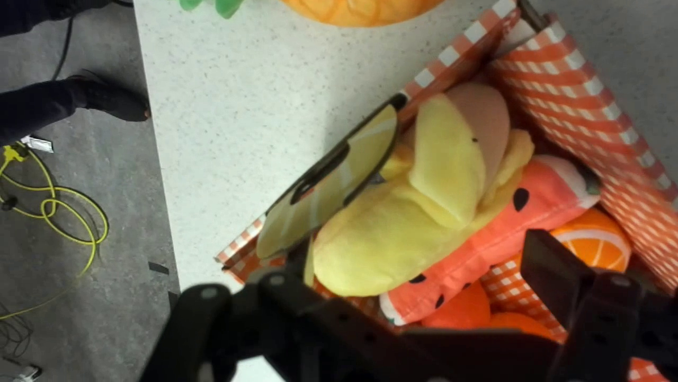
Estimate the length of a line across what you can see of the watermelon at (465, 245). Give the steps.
True size ~ 13.0 cm
Opposite edges: (381, 302), (581, 169)
Apparent size = sqrt((581 - 381)**2 + (302 - 169)**2) = 240 px
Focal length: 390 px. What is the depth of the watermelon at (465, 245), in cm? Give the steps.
Distance from the camera = focal length * true size / apparent size = 390 * 13.0 / 240 = 21.1 cm
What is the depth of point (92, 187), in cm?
157.0
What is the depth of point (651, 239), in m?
0.177
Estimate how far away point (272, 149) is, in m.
0.276
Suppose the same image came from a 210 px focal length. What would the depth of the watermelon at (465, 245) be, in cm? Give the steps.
Distance from the camera = focal length * true size / apparent size = 210 * 13.0 / 240 = 11.4 cm
